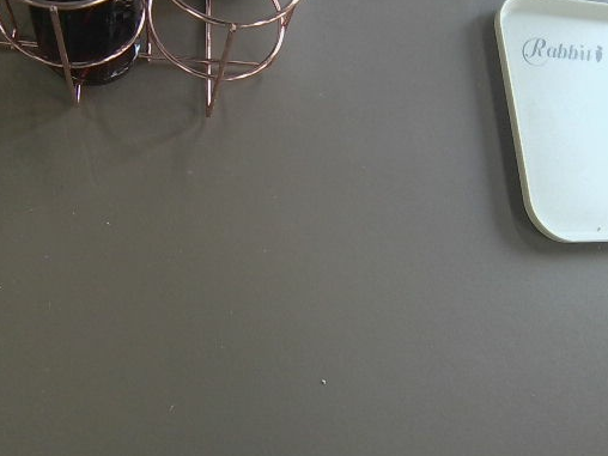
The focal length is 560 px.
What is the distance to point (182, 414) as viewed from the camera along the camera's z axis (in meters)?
0.341

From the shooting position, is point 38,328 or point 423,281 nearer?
point 38,328

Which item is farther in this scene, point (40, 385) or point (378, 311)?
point (378, 311)

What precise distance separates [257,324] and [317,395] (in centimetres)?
6.0

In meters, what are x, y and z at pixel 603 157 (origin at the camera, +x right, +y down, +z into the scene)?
(0.253, -0.060, 0.479)

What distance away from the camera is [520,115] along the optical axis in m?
0.464

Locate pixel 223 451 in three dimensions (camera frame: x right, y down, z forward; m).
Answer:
(-0.050, 0.137, 0.343)

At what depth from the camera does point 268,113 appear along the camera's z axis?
15.85 inches

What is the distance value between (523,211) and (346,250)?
0.155 m

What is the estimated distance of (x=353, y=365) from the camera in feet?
1.243

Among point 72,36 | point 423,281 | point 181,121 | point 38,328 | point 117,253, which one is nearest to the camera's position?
point 72,36

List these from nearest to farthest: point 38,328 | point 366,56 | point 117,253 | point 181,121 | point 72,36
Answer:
point 72,36 → point 38,328 → point 117,253 → point 181,121 → point 366,56

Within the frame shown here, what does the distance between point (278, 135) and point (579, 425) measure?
30.6 centimetres

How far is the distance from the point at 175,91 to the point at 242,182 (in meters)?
0.080

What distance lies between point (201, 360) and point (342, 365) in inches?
3.72

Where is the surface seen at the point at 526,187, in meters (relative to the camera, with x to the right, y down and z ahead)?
(0.174, -0.032, 0.443)

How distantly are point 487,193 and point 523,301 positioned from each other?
86 millimetres

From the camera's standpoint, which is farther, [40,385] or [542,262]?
[542,262]

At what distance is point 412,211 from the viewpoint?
0.418 meters

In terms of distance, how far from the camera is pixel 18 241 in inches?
13.19

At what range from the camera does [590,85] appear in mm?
494

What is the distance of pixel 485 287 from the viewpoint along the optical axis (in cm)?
42.1

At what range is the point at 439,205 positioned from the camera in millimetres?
426
